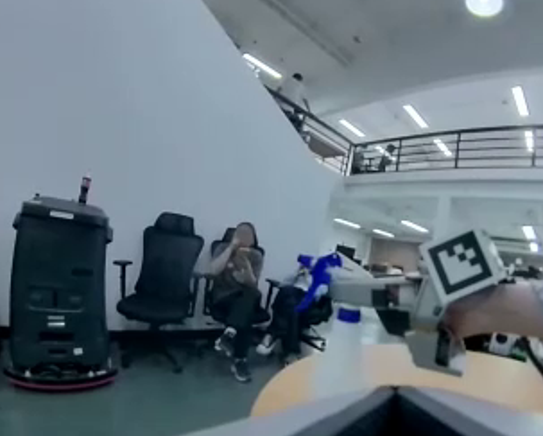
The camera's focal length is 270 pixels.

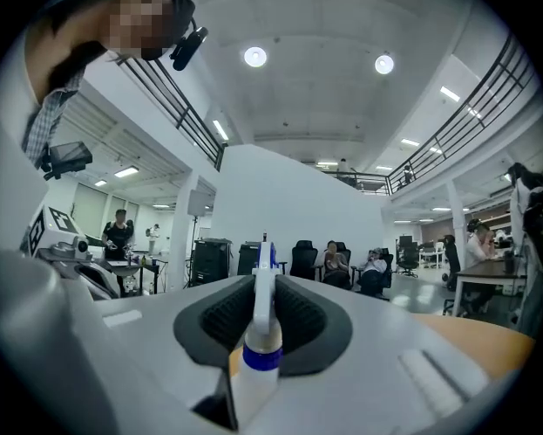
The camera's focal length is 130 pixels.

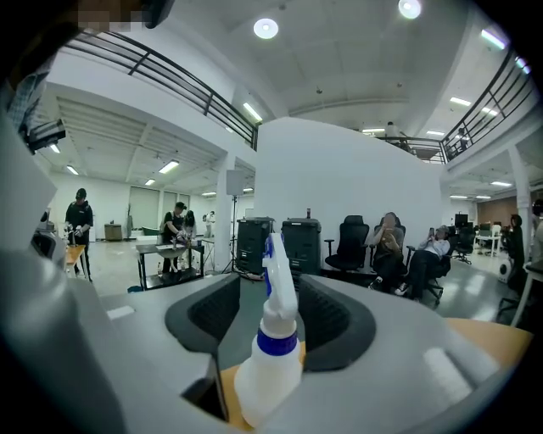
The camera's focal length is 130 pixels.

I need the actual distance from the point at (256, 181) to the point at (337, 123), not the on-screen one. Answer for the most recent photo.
4.89 m or so.
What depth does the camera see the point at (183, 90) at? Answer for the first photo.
Its depth is about 2.34 m.
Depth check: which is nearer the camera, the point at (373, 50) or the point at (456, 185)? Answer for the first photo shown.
The point at (456, 185) is nearer the lens.
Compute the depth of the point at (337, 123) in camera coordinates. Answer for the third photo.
The point at (337, 123) sits about 4.55 m away.
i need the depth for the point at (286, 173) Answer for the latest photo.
That's 2.48 m.
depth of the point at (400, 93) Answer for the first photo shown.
About 4.78 m from the camera.
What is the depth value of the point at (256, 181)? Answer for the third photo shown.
Depth: 2.81 m.
